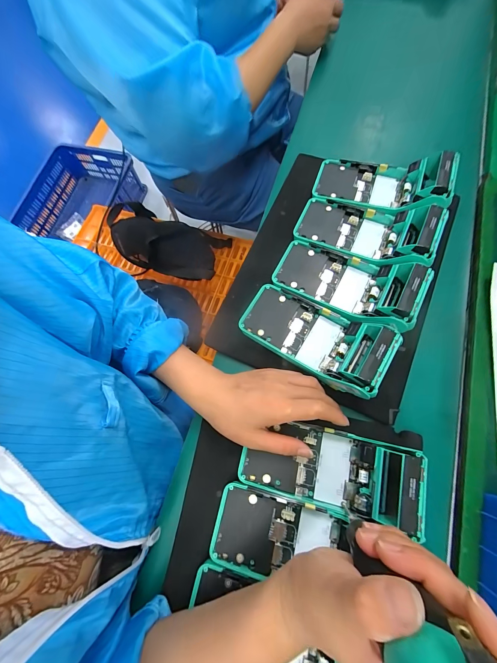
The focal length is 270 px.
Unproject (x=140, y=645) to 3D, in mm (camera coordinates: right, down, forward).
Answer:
(-85, 246, 212)

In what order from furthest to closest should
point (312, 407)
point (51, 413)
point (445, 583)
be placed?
point (312, 407) → point (51, 413) → point (445, 583)

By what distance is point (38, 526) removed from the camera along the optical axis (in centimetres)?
15.5

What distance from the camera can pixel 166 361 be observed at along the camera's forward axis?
1.008 feet

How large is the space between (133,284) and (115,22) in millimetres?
346

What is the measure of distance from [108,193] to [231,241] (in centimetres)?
115.8

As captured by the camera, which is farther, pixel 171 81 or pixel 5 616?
pixel 171 81

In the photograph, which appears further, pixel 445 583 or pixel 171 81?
pixel 171 81

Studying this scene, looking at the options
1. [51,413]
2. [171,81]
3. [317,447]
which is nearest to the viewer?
[51,413]

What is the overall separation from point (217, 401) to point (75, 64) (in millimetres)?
542

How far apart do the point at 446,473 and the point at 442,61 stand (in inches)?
47.05

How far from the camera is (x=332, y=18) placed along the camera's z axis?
49.2cm

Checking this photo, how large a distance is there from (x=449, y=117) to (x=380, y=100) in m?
0.278

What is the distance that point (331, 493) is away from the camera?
0.285 metres

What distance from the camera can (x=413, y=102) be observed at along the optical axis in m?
0.959

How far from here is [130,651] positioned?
209mm

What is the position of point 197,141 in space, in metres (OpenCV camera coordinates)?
(-0.087, -0.324, 0.460)

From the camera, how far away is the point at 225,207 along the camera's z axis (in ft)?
2.152

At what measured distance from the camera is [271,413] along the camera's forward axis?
0.266 m

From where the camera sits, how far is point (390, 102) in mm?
986

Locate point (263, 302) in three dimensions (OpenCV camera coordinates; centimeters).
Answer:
(1.9, -3.7, 35.0)

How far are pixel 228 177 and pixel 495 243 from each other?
52.9cm

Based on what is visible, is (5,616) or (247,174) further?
(247,174)
